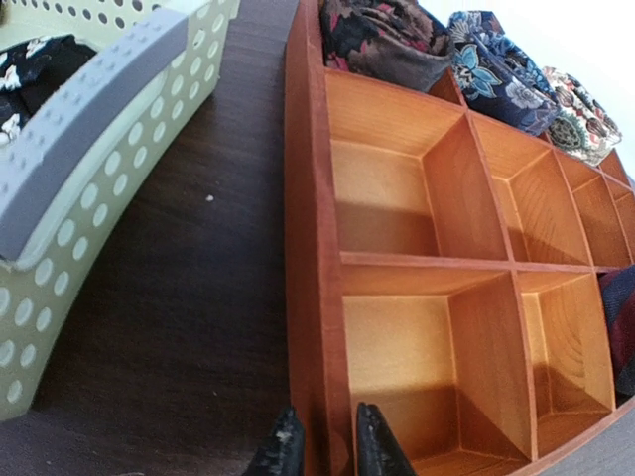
pixel column 306, row 122 or pixel column 396, row 209 in front: pixel column 306, row 122
the orange compartmented tray at pixel column 308, row 248 z distance from camera: 112 mm
pixel column 287, row 278 depth: 142 mm
pixel column 273, row 17 depth estimate: 212 mm
